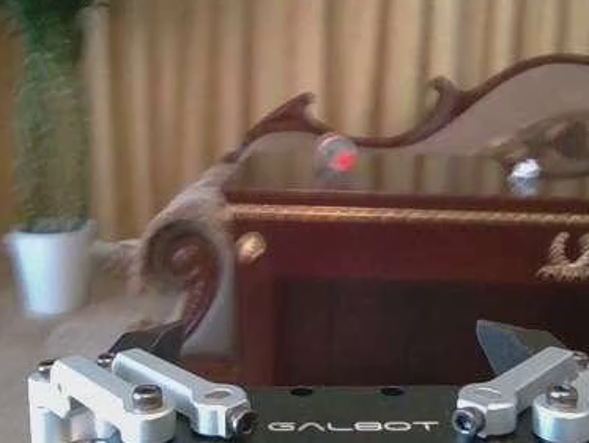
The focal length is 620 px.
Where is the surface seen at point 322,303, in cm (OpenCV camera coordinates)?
(6.7, 19.5, 150.2)

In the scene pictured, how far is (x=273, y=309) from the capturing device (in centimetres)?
110.0

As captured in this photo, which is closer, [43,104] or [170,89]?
[43,104]

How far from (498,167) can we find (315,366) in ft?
2.18

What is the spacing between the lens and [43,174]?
2.55m

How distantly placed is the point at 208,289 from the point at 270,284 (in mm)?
745

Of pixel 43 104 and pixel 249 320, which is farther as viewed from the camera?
pixel 43 104

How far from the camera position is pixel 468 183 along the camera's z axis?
3.638 feet

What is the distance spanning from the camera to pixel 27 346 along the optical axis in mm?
2290

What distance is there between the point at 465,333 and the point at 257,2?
6.804ft

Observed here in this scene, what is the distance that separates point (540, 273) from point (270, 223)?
46.3cm

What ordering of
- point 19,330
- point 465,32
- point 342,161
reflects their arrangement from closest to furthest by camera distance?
point 342,161, point 19,330, point 465,32

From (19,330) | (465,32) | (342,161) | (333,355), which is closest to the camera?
(342,161)

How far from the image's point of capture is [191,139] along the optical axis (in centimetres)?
315.5

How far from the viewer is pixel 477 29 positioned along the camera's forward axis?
3.00m

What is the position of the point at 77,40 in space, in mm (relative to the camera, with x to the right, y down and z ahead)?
(-900, -755, 2549)

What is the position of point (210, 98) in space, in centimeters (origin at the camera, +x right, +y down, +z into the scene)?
(-42.2, -61.9, 309.9)

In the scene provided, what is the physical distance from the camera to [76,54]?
2.56 meters

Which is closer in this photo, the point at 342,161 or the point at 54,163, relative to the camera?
the point at 342,161

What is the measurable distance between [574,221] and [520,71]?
1.67 metres

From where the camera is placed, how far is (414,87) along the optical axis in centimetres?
303.0

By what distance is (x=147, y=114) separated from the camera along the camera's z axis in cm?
308.0

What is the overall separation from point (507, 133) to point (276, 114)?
0.93 m
